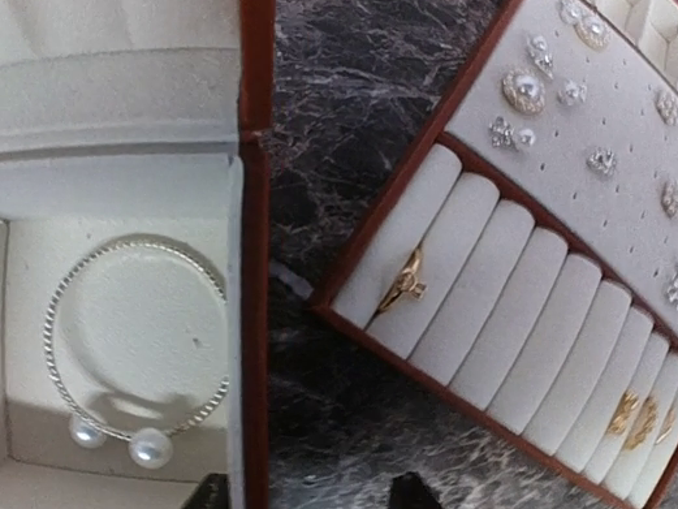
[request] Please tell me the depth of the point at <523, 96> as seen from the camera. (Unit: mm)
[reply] 123
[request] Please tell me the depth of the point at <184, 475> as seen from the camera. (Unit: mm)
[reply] 120
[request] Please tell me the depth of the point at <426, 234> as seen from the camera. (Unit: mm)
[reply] 117
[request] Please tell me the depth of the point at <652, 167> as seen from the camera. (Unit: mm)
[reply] 133
